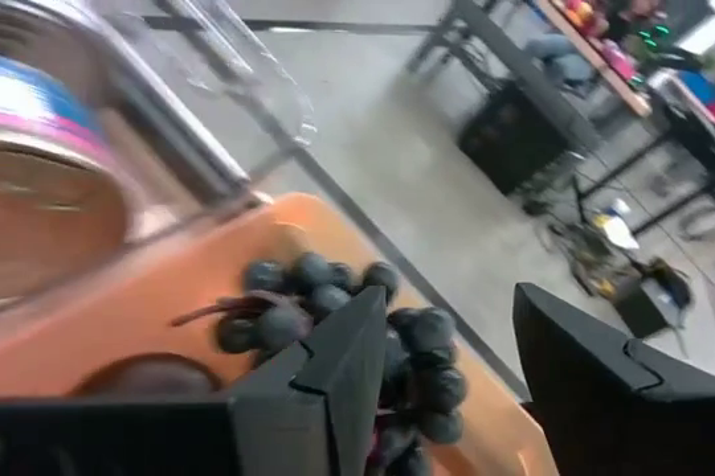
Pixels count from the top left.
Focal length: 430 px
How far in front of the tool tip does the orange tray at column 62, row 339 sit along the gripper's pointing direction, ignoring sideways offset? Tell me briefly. 0.3 inches more.
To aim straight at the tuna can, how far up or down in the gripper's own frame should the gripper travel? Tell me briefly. Looks like 0.7 inches up.
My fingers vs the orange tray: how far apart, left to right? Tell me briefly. 4.4 inches left or so.
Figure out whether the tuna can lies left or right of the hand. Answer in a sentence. Pretty sure it's left.
